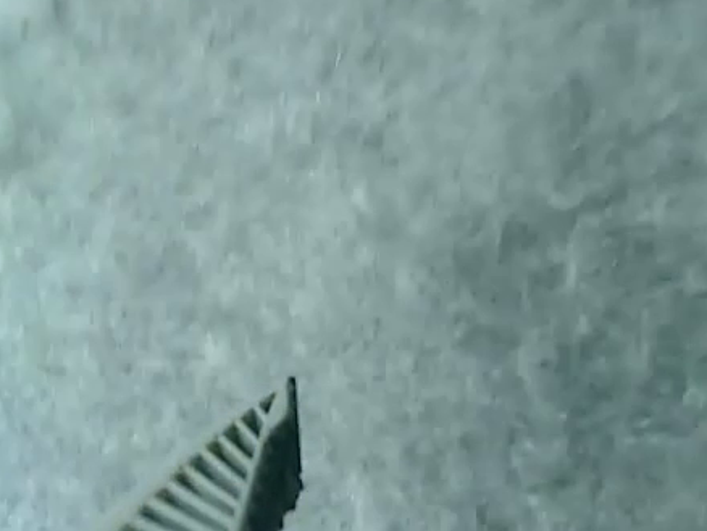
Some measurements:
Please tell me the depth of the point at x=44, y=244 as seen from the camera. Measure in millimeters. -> 217
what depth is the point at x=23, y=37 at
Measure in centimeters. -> 23.0
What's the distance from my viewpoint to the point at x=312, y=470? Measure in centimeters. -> 19.3
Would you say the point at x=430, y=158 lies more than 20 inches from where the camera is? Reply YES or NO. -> NO
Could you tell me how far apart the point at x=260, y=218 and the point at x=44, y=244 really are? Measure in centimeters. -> 6.5
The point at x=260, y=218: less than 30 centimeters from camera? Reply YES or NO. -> YES
